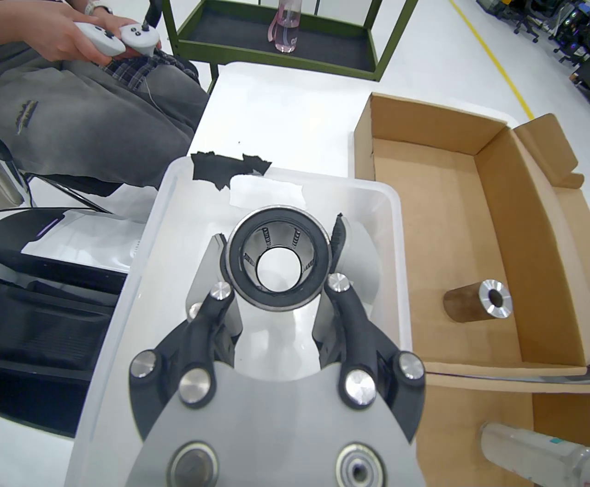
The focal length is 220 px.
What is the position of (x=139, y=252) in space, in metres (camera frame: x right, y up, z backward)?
(-0.104, -0.014, -0.153)

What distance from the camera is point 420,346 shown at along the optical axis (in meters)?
0.229

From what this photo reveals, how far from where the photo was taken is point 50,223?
19.34 inches

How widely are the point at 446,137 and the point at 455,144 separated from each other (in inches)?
0.88

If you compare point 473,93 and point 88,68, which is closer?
point 88,68

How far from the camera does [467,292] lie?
21.9 centimetres

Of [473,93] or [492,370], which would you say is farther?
[473,93]

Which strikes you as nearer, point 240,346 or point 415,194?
point 240,346

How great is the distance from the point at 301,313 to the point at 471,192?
311 mm

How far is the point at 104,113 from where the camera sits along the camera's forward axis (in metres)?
0.364

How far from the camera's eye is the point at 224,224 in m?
0.270

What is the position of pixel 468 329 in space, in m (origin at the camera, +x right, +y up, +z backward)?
(0.206, -0.109, -0.239)

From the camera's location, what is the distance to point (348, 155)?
33.3cm

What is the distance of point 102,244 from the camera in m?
0.482

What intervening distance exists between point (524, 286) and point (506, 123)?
23.0cm

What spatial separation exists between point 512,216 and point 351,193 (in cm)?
25.3

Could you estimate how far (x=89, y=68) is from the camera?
40.6 centimetres
